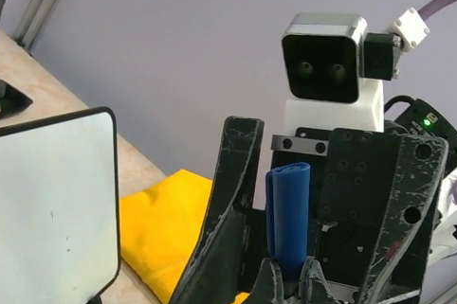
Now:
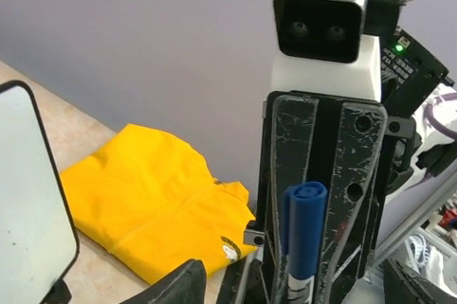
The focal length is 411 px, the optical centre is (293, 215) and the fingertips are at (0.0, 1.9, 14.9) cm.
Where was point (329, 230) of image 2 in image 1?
[381, 247]
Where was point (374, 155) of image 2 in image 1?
[434, 182]
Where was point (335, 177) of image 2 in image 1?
[392, 200]
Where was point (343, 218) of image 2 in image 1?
[398, 237]
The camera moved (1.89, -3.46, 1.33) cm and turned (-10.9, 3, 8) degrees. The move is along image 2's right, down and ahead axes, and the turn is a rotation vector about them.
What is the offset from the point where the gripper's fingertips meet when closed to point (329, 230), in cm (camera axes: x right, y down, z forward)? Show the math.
Same point in image 1: (381, 247)
Lens distortion: small
With the camera's turn undone = (381, 247) rotated by (10.9, -3, -8) degrees = (357, 158)
Disparity in y = 158 - 230 = -72 px
Pixels from centre = 158 - 215 = -57 px
Depth = (focal length * move down - pixels from centre * move ahead) / disparity = (411 * (-3.46) - (-57) * 1.33) / (-72) = (-1422.06 - (-75.81)) / (-72) = -1346.25 / (-72) = 18.7 cm
Right of the camera = (x - centre x) * depth / focal length = (329 - 293) * 18.7 / 411 = 1.6 cm
Down from the camera = (y - centre y) * depth / focal length = (230 - 215) * 18.7 / 411 = 0.7 cm
From the fingertips = (right, down, depth) - fingertips = (1.6, 0.7, 18.7) - (0.0, 1.9, 14.9) = (1.6, -1.2, 3.8) cm
Is that point where the fingertips would close? no
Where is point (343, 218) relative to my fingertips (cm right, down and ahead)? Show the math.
Same point in image 1: (398, 237)
Lens distortion: small
With the camera's turn undone = (398, 237) rotated by (10.9, -3, -8) degrees = (373, 145)
Disparity in y = 145 - 218 = -73 px
Pixels from centre = 145 - 215 = -70 px
Depth = (focal length * move down - pixels from centre * move ahead) / disparity = (411 * (-3.46) - (-70) * 1.33) / (-73) = (-1422.06 - (-93.1)) / (-73) = -1328.96 / (-73) = 18.2 cm
Right of the camera = (x - centre x) * depth / focal length = (343 - 293) * 18.2 / 411 = 2.2 cm
Down from the camera = (y - centre y) * depth / focal length = (218 - 215) * 18.2 / 411 = 0.1 cm
From the fingertips = (right, down, depth) - fingertips = (2.2, 0.1, 18.2) - (0.0, 1.9, 14.9) = (2.2, -1.8, 3.3) cm
Is that point where the fingertips would close? no
